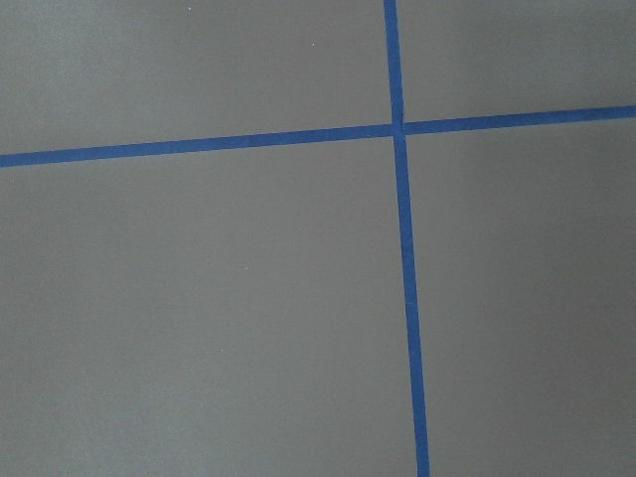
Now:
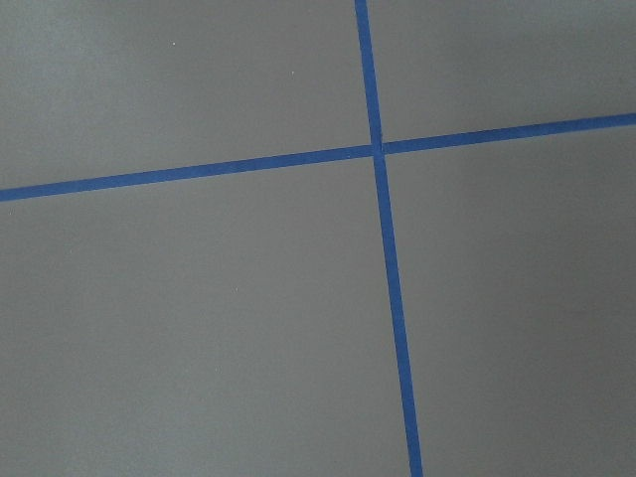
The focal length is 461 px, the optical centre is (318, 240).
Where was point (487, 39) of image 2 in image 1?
[519, 18]
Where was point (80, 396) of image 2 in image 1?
[81, 371]
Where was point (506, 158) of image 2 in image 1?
[532, 144]
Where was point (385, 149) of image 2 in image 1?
[406, 129]
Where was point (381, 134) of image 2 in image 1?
[402, 113]
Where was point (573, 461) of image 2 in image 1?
[582, 458]
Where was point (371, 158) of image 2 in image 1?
[391, 138]
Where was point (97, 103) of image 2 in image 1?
[107, 68]
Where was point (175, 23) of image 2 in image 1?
out of view
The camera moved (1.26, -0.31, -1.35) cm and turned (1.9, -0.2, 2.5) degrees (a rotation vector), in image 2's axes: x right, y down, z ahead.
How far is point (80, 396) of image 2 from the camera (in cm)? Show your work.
Same point in image 1: (81, 371)
Lens distortion: small
With the camera's turn undone = (81, 371) rotated by (-1.9, 0.2, -2.5) degrees = (87, 398)
Disparity in x = 87 − 80 = 7 px, too small to triangulate
Estimated depth ≈ 38.7 cm
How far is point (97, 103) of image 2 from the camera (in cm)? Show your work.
Same point in image 1: (107, 68)
Lens distortion: small
With the camera's turn undone = (107, 68) rotated by (-1.9, 0.2, -2.5) degrees = (104, 95)
Disparity in y = 95 − 103 = -8 px, too small to triangulate
Estimated depth ≈ 39.1 cm
